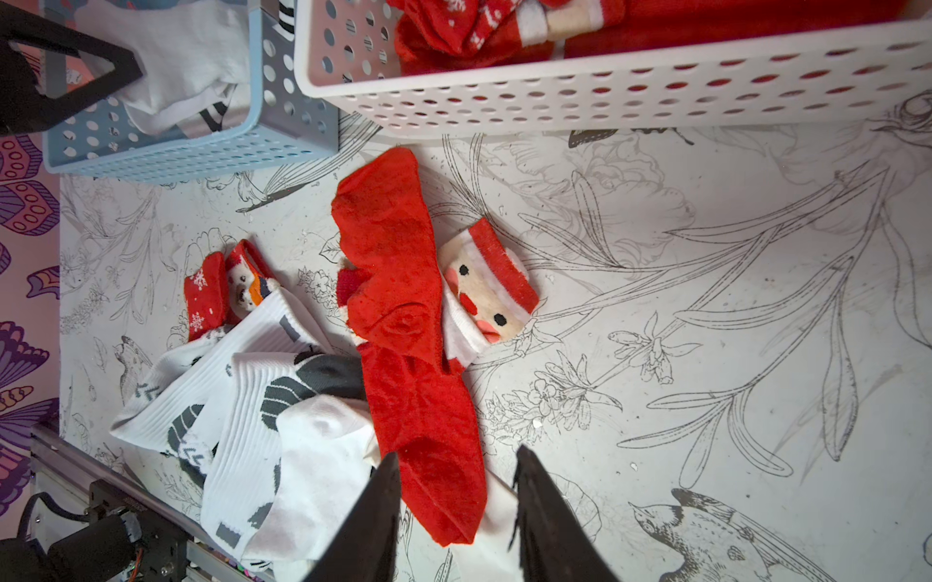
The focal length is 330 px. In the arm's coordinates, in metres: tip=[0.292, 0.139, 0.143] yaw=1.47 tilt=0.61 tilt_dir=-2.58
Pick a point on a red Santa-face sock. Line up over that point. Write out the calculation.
Red Santa-face sock: pixel (419, 396)
Going straight down, the gripper lands at: (539, 367)
Error right in the picture ≈ -0.086 m
Error up in the picture ≈ -0.027 m
Picture right, in the arm's axes = (cos(yaw), sin(yaw)) = (cos(1.47), sin(1.47)) = (0.101, 0.995)
Picture up, in the arm's axes = (-sin(yaw), cos(yaw)) = (-0.995, 0.101)
Move = error right × picture right + error up × picture up = -0.086 × (0.101, 0.995) + (-0.027) × (-0.995, 0.101) = (0.018, -0.088) m
Target = tip + move = (0.292, 0.139) + (0.018, -0.088) = (0.310, 0.051) m
Length of the move = √(0.018² + (-0.088)²) = 0.090 m
Lined up to begin with (within 0.02 m)? 0.090 ≥ 0.02, so no
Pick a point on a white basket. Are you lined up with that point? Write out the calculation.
White basket: pixel (830, 75)
Going straight down, the gripper lands at: (539, 367)
Error right in the picture ≈ 0.114 m
Error up in the picture ≈ 0.123 m
Picture right, in the arm's axes = (cos(yaw), sin(yaw)) = (cos(1.47), sin(1.47)) = (0.101, 0.995)
Picture up, in the arm's axes = (-sin(yaw), cos(yaw)) = (-0.995, 0.101)
Move = error right × picture right + error up × picture up = 0.114 × (0.101, 0.995) + 0.123 × (-0.995, 0.101) = (-0.111, 0.126) m
Target = tip + move = (0.292, 0.139) + (-0.111, 0.126) = (0.181, 0.265) m
Length of the move = √((-0.111)² + 0.126²) = 0.168 m
Lined up (within 0.02 m)? 0.168 ≥ 0.02, so no
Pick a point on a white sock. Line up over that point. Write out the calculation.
White sock: pixel (276, 380)
Going straight down, the gripper lands at: (539, 367)
Error right in the picture ≈ -0.207 m
Error up in the picture ≈ -0.024 m
Picture right, in the arm's axes = (cos(yaw), sin(yaw)) = (cos(1.47), sin(1.47)) = (0.101, 0.995)
Picture up, in the arm's axes = (-sin(yaw), cos(yaw)) = (-0.995, 0.101)
Move = error right × picture right + error up × picture up = -0.207 × (0.101, 0.995) + (-0.024) × (-0.995, 0.101) = (0.003, -0.208) m
Target = tip + move = (0.292, 0.139) + (0.003, -0.208) = (0.295, -0.069) m
Length of the move = √(0.003² + (-0.208)²) = 0.208 m
Lined up to begin with (within 0.02 m)? 0.208 ≥ 0.02, so no
